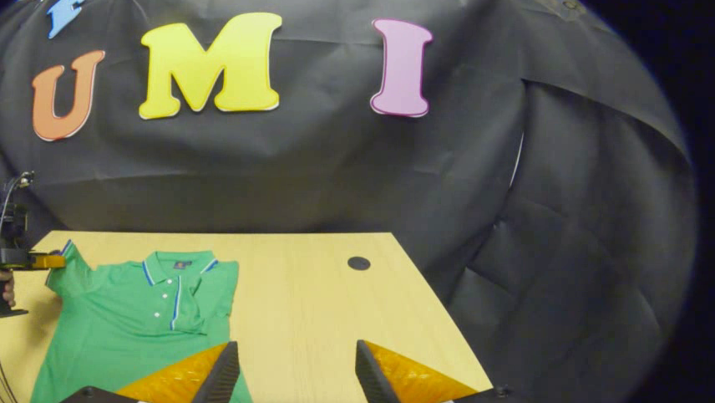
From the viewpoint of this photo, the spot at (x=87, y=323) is 0.233 meters away.
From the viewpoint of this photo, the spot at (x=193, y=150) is 0.542 meters away.
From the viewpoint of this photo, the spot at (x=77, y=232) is 0.485 meters away.
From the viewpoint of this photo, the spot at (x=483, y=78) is 0.621 meters away.
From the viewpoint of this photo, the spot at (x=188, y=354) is 0.275 meters away.
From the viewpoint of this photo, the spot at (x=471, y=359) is 0.348 meters away.
